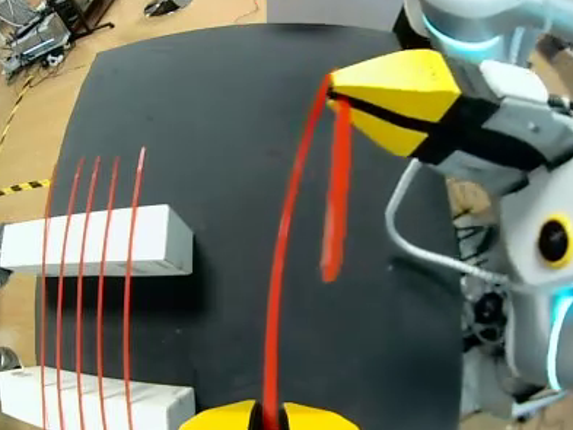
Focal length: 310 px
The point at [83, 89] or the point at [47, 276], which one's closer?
point at [47, 276]
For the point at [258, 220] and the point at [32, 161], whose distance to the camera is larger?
point at [32, 161]
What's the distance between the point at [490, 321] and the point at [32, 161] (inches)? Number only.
98.8
